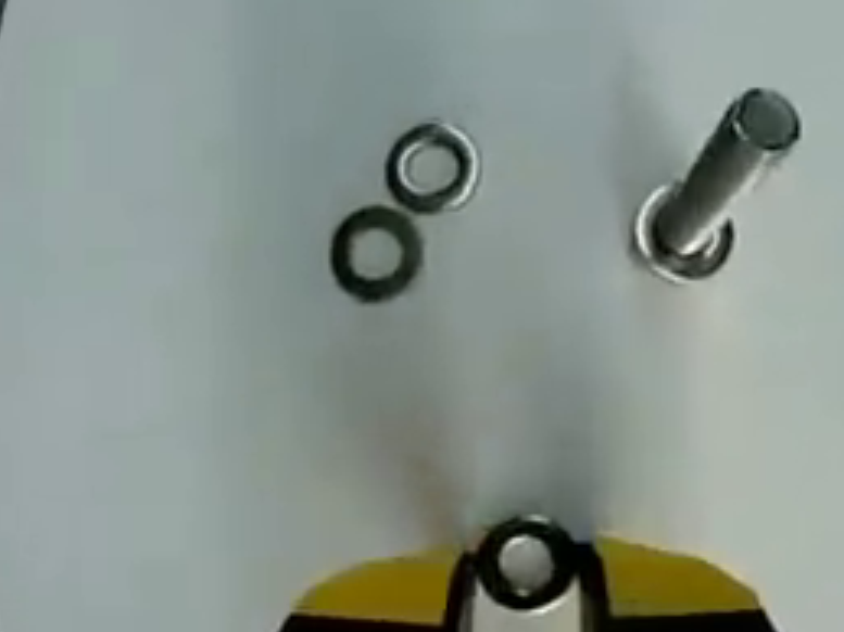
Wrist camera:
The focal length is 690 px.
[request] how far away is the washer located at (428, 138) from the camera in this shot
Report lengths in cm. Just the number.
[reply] 14.4
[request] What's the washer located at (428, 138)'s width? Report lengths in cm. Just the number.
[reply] 1.9
